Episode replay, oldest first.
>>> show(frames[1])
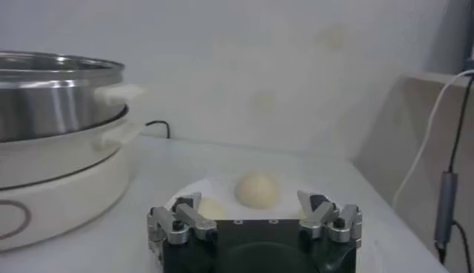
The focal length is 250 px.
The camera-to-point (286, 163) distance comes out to 24 inches.
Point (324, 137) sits 25 inches from the camera.
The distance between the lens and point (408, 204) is 28 inches.
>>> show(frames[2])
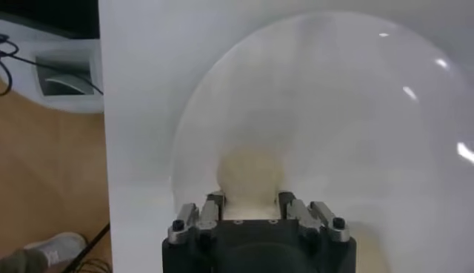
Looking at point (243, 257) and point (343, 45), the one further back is point (343, 45).
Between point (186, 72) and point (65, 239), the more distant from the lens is point (65, 239).
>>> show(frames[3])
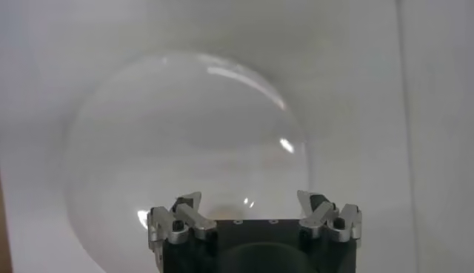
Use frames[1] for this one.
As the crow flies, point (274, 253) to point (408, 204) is 30 inches.
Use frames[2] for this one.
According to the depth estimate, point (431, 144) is 10 inches from the camera.
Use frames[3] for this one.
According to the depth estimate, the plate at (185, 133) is 13 inches from the camera.
